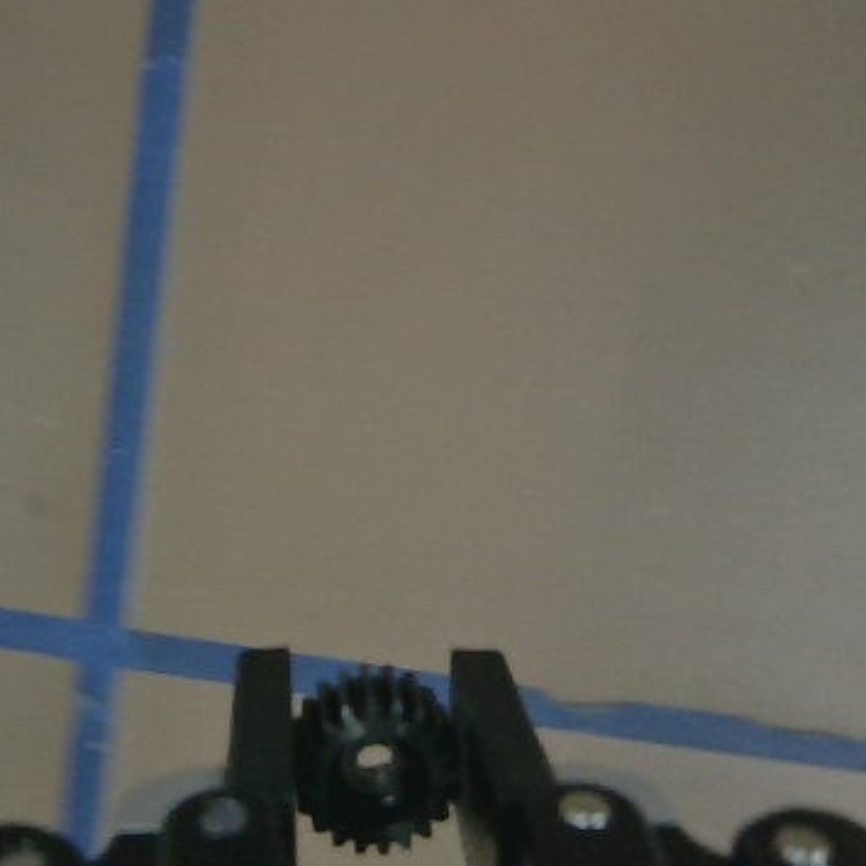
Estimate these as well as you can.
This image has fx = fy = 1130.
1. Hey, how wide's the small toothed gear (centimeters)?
Approximately 1.8 cm.
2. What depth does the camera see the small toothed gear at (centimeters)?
Approximately 13.3 cm.
